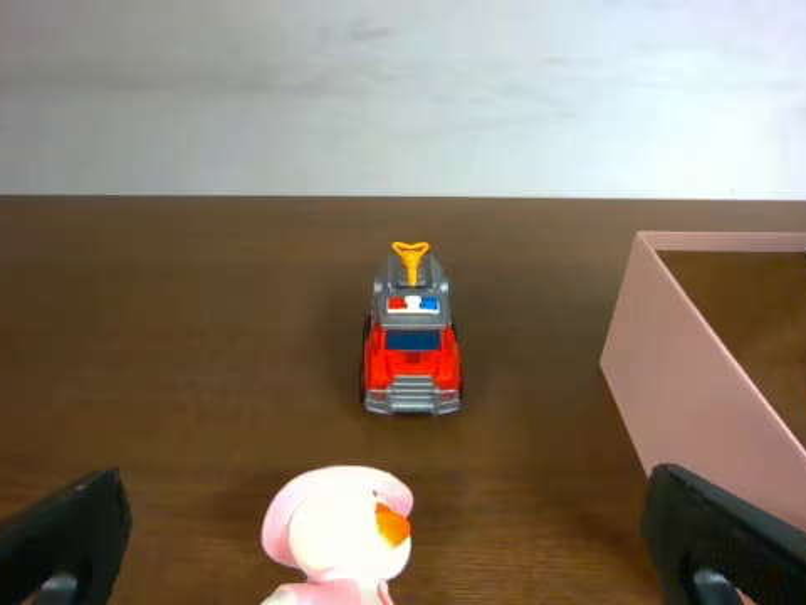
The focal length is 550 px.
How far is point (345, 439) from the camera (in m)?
0.328
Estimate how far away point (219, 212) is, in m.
0.594
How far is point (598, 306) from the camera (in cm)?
44.2
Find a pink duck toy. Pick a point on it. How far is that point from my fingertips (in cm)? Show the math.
Where the fingertips would meet: pixel (384, 496), depth ≈ 9.5 cm
Pink duck toy: pixel (338, 530), depth ≈ 22.9 cm
Forward = object depth − fingertip depth = 22.9 − 9.5 = 13.4 cm
Right of the fingertips ≈ -2.1 cm
Down from the fingertips ≈ 6.2 cm
Straight-line distance = √(forward² + right² + down²) = √(13.4² + (-2.1)² + 6.2²) = 14.9 cm
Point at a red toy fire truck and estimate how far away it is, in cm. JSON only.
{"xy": [413, 343], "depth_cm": 32.0}
